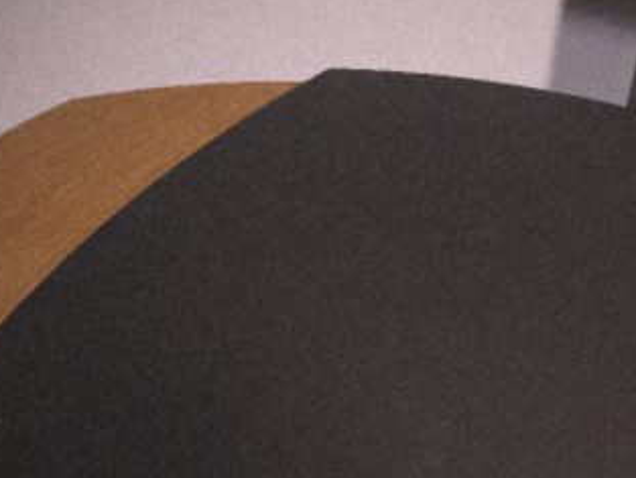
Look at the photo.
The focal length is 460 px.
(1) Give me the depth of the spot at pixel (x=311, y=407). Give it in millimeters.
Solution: Approx. 259 mm
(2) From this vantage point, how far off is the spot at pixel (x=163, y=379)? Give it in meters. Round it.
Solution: Approx. 0.29 m
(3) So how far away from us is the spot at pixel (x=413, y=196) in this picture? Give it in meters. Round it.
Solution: Approx. 0.51 m
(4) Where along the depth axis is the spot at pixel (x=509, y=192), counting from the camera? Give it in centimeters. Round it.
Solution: Approx. 52 cm
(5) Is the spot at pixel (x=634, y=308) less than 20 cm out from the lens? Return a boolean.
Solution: False
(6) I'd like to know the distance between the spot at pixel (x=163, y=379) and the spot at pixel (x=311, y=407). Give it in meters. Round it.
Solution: Approx. 0.11 m
